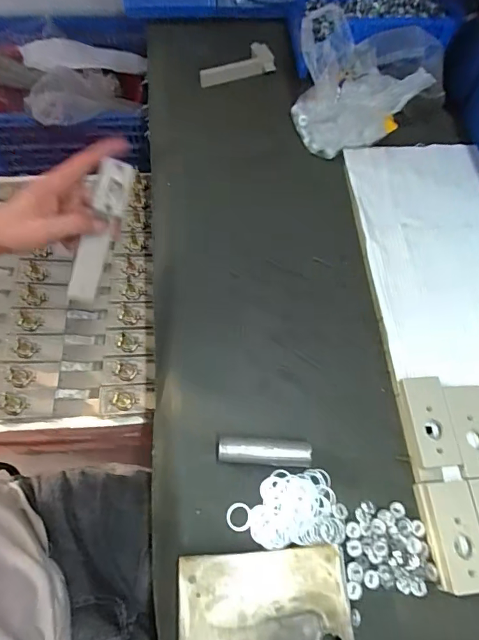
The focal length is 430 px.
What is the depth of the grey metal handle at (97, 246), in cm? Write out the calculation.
Edge pixels: (119, 160), (80, 303)
True size ≈ 15.8 cm
Size in pixels = √((119 - 80)² + (303 - 160)²) = 148 px
Distance from the camera = focal length · true size / size in pixels = 430 · 15.8 / 148 = 45.9 cm
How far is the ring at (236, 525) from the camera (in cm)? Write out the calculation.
Edge pixels: (238, 502), (238, 532)
True size ≈ 3.0 cm
Size in pixels = 532 - 502 = 30 px
Distance from the camera = focal length · true size / size in pixels = 430 · 3.0 / 30 = 43.0 cm
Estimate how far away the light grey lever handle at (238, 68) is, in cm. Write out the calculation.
Edge pixels: (199, 73), (274, 55)
True size ≈ 12.4 cm
Size in pixels = √((274 - 199)² + (73 - 55)²) = 77 px
Distance from the camera = focal length · true size / size in pixels = 430 · 12.4 / 77 = 69.2 cm
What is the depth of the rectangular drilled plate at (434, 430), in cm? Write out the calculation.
Edge pixels: (414, 377), (437, 468)
True size ≈ 10.0 cm
Size in pixels = √((437 - 414)² + (468 - 377)²) = 94 px
Distance from the camera = focal length · true size / size in pixels = 430 · 10.0 / 94 = 45.7 cm
